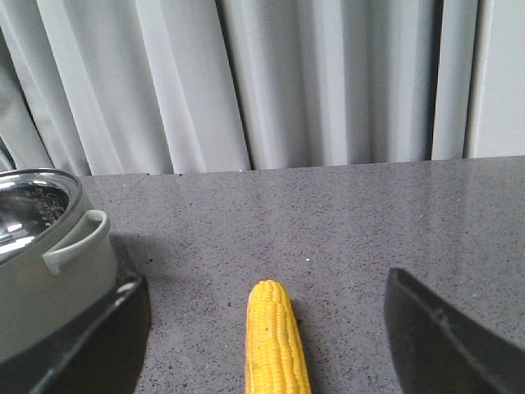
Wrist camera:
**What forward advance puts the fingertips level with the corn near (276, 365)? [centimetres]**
13.9 centimetres.

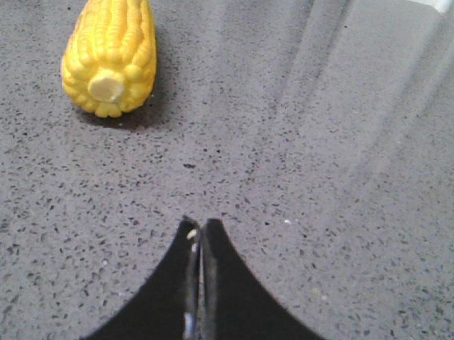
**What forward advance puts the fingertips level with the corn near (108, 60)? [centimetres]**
9.9 centimetres.

